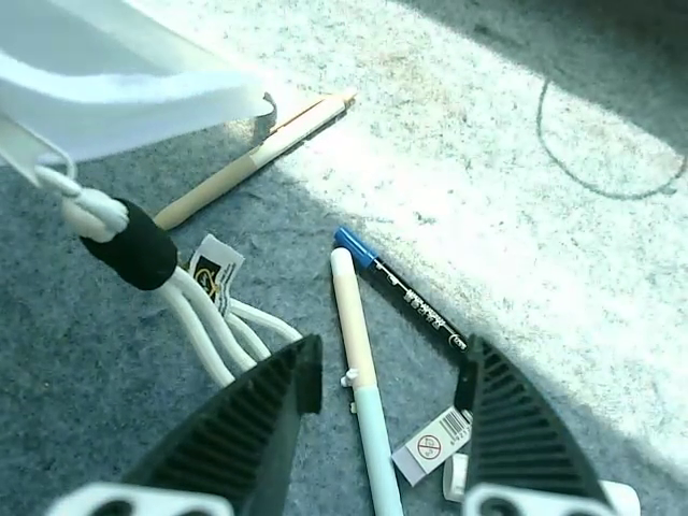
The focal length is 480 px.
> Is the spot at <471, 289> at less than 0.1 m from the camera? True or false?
False.
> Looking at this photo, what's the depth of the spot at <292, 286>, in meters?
0.247 m.
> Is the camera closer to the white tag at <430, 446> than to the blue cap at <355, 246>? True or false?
True.
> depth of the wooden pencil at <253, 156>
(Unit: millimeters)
265 mm.
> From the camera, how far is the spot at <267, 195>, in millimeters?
266 mm.
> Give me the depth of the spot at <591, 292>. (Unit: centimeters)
25.7 cm.
